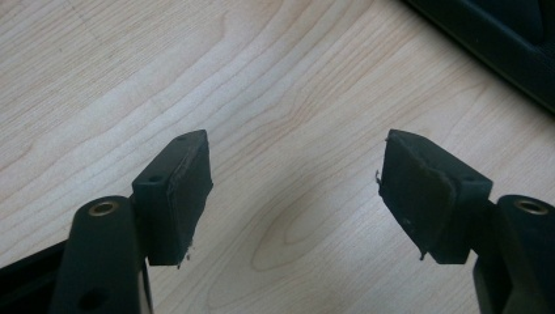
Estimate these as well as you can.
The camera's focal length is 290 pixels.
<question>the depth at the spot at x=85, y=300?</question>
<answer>~4.9 centimetres</answer>
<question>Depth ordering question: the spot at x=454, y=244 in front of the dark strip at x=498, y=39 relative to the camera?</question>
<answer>Yep</answer>
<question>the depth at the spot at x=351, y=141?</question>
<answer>~16.3 centimetres</answer>
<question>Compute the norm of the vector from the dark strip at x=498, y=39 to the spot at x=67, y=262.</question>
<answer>~20.4 centimetres</answer>
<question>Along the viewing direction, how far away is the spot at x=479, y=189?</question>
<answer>~7.0 centimetres</answer>
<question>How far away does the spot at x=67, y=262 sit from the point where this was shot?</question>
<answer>~5.6 centimetres</answer>
